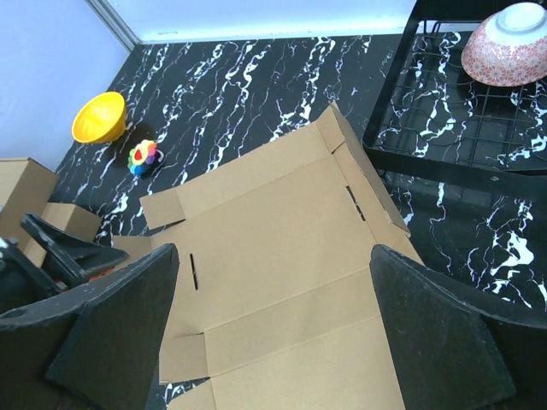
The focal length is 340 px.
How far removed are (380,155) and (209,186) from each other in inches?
10.76

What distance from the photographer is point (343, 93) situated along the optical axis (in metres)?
0.552

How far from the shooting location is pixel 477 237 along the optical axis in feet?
1.284

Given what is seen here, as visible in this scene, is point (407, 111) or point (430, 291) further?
point (407, 111)

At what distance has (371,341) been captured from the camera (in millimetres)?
380

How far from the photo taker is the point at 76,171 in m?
0.695

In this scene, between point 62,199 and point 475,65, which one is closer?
point 475,65

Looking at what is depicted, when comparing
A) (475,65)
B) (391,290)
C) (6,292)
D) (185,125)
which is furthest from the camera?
(185,125)

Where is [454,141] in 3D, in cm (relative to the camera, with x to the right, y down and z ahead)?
(24.2, -9.2, 45.3)

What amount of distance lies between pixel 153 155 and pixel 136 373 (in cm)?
55.9

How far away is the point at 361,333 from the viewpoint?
38.7 cm

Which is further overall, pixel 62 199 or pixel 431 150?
pixel 62 199

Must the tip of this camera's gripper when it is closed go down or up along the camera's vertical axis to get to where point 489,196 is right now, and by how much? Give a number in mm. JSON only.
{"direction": "up", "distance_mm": 34}

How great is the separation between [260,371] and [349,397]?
107 mm

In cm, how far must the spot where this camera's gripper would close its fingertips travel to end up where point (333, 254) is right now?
30.2

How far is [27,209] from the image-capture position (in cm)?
54.7

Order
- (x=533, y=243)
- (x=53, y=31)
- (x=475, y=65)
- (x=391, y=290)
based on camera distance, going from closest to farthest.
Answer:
(x=391, y=290) < (x=533, y=243) < (x=475, y=65) < (x=53, y=31)

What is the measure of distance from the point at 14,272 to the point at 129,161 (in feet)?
1.044

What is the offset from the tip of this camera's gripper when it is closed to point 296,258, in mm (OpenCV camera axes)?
(28, 48, 304)

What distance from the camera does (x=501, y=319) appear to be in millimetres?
66

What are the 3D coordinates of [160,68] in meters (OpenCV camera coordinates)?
(-0.266, -0.319, 0.757)

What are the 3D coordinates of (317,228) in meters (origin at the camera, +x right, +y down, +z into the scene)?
(0.056, 0.027, 0.462)

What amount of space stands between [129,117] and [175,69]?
146 millimetres

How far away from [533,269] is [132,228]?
1.869ft

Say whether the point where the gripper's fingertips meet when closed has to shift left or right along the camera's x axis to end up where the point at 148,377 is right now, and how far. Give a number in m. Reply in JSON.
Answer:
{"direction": "left", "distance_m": 0.043}

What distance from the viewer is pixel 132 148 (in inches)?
26.27

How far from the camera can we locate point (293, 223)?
0.478 m
